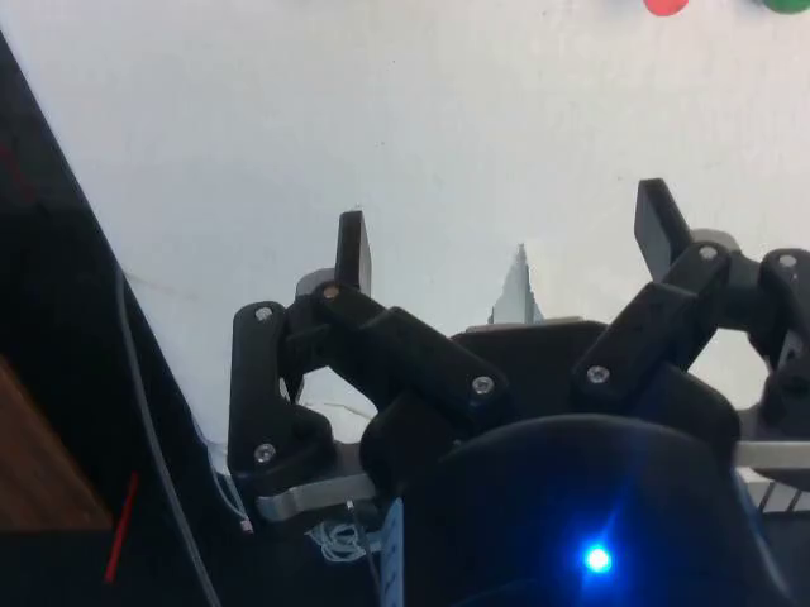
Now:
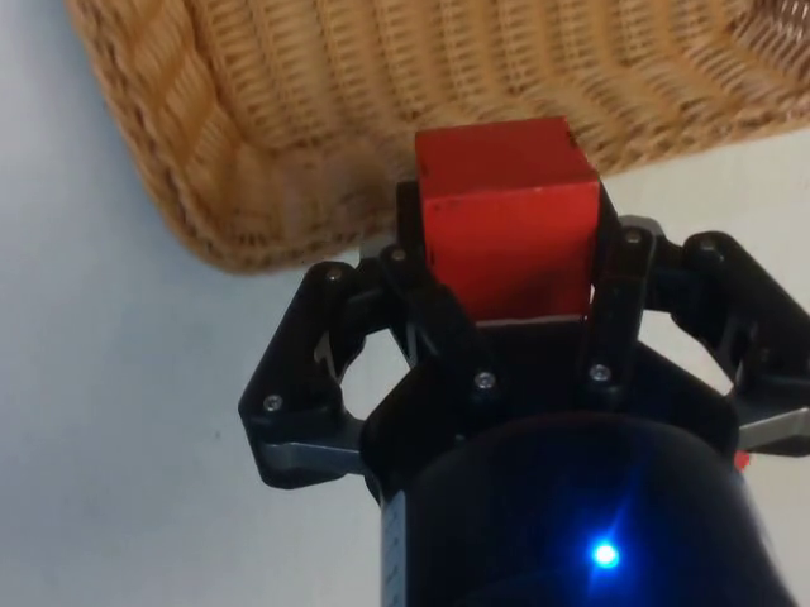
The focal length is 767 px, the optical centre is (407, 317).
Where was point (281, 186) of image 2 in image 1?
out of view
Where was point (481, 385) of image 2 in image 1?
moved
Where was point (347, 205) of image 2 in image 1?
out of view
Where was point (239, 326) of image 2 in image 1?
out of view
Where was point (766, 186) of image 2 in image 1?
out of view
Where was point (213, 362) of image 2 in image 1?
out of view
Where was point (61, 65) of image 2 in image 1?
out of view
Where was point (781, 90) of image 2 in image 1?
out of view
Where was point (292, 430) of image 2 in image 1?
moved
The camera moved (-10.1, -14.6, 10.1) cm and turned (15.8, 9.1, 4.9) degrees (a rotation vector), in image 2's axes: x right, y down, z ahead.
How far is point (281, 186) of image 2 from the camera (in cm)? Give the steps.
Same point in image 1: out of view, so can't triangulate
Depth ~ 34.0 cm
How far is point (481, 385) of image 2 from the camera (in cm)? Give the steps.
Same point in image 1: it moved, so can't triangulate
Depth ~ 13.5 cm
